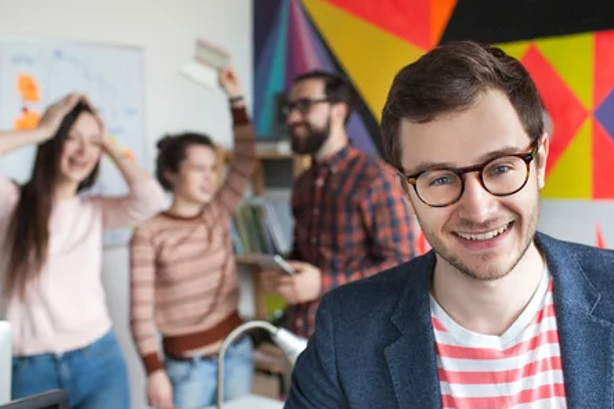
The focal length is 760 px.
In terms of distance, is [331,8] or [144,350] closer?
[144,350]

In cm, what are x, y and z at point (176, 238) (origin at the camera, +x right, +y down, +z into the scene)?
(-51, 13, 296)

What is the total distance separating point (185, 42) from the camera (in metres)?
3.76

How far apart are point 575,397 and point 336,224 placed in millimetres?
1768

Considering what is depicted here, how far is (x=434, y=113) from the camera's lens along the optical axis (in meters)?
1.15

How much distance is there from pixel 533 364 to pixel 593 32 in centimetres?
193

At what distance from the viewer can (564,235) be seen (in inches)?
114

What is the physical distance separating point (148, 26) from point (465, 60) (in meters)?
2.72

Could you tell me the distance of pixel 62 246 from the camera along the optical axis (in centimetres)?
288

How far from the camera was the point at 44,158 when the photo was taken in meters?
2.92

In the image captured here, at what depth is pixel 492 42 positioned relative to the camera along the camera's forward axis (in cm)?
308

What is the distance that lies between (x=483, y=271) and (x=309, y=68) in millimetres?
2827

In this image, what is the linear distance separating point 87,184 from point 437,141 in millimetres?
2179

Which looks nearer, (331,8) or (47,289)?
(47,289)

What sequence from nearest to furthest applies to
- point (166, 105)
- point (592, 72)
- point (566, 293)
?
point (566, 293) → point (592, 72) → point (166, 105)

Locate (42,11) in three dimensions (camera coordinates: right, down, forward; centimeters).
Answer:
(-113, -82, 324)

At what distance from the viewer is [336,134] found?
2.95 m

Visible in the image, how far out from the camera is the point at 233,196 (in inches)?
129

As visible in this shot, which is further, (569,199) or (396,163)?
(569,199)

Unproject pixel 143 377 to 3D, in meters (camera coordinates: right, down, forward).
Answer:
(-0.76, 0.81, 3.58)

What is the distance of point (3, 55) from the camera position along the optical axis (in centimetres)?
310

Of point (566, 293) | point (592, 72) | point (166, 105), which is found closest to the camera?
point (566, 293)

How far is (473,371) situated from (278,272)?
1760mm
